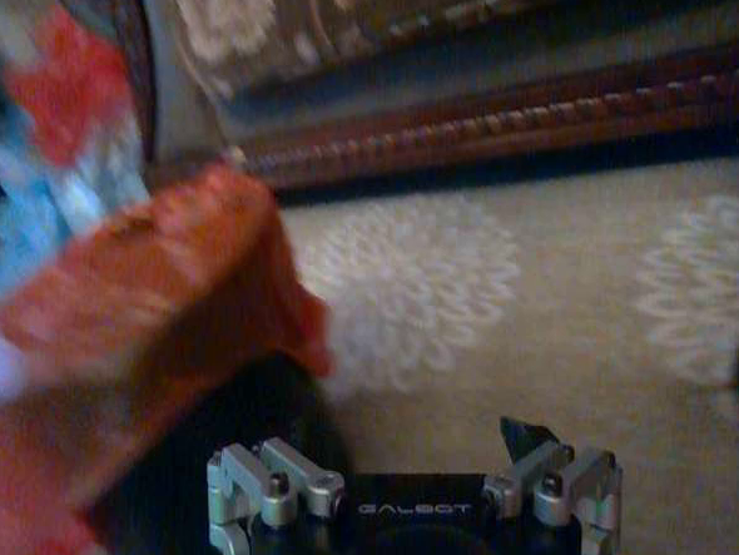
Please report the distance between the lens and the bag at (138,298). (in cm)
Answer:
Around 26.6 cm.
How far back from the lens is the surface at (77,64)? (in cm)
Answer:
Around 103.4 cm.
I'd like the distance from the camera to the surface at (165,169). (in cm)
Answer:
Around 100.6 cm.
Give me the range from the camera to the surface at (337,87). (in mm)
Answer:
Around 784 mm.
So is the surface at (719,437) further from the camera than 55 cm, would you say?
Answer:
No.
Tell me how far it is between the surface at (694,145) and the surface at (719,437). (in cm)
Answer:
Around 51.7 cm.
